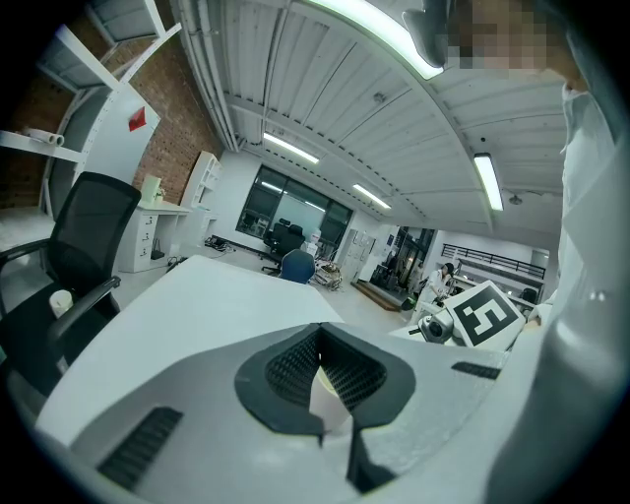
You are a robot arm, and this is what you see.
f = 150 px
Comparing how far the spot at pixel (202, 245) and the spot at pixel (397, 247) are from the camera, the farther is the spot at pixel (397, 247).
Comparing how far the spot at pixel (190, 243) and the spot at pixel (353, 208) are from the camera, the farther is the spot at pixel (353, 208).
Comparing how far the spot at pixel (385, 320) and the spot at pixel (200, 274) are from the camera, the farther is the spot at pixel (385, 320).
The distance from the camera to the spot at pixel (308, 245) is 4.58 m.
